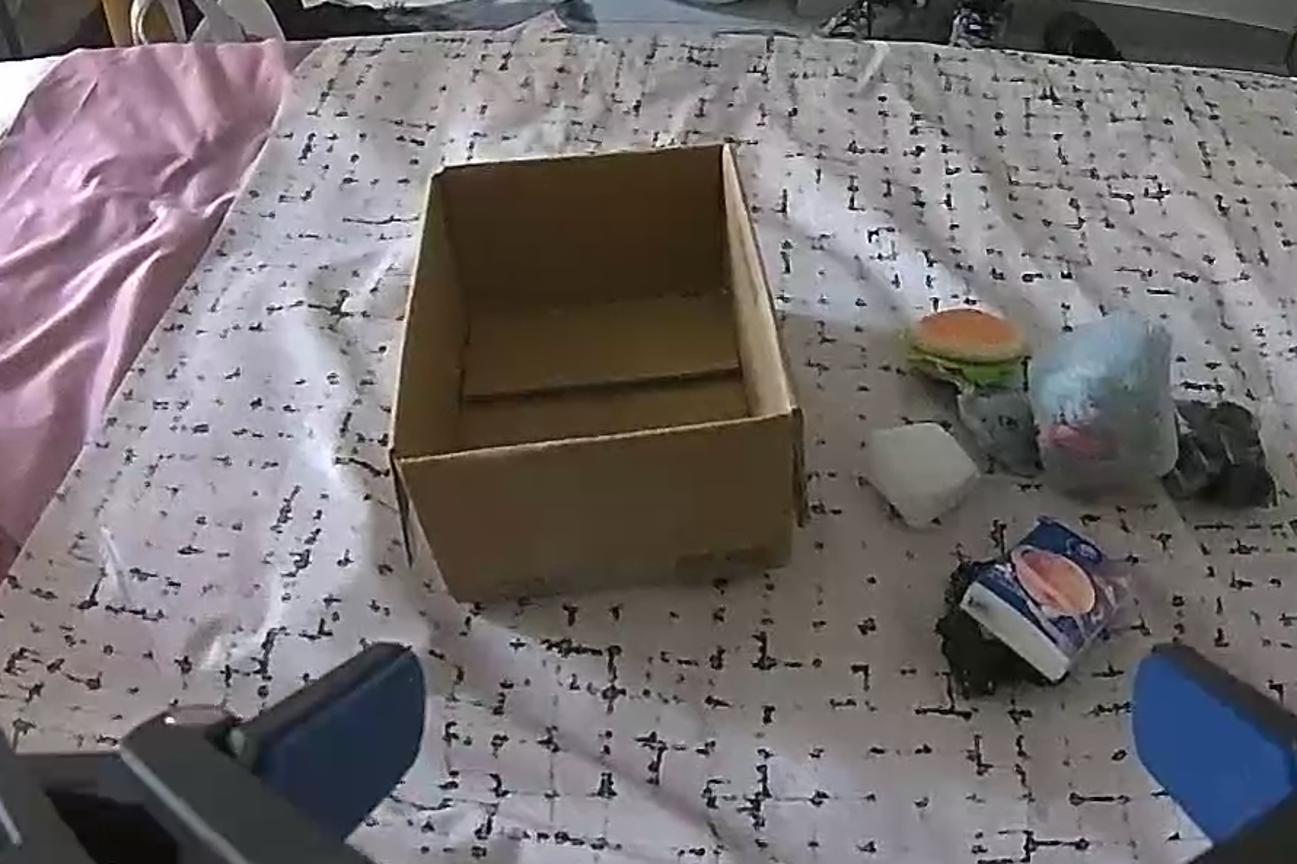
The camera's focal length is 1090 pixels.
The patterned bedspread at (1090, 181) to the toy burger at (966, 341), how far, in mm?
225 millimetres
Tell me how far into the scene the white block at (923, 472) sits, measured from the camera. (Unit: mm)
481 millimetres
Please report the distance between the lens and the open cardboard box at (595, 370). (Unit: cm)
54.2 centimetres
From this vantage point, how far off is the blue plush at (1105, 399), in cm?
44.8 centimetres
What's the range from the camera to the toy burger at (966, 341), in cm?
54.8 centimetres
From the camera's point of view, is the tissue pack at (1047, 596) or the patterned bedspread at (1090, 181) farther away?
The patterned bedspread
